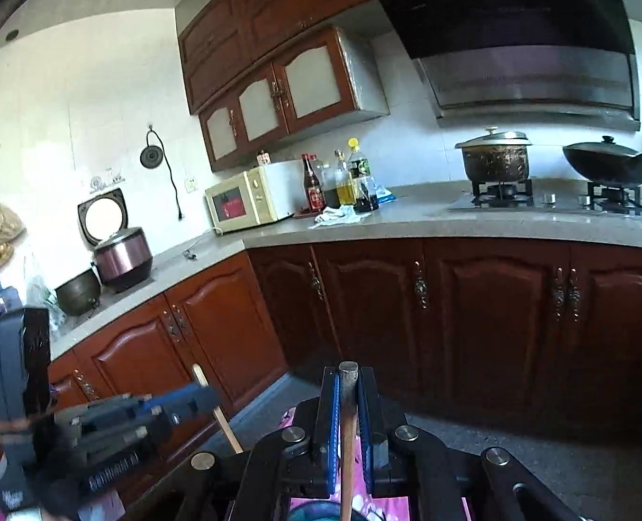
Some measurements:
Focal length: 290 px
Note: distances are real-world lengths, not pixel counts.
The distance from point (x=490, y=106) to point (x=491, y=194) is 0.405 m.
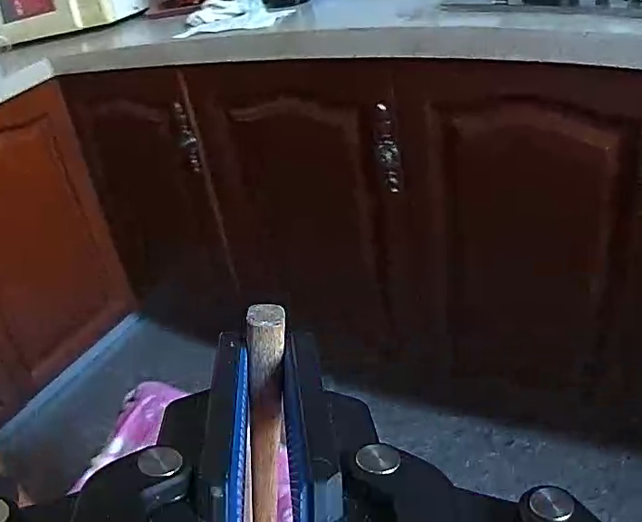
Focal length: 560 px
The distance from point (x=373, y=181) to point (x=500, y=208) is 0.209 m.
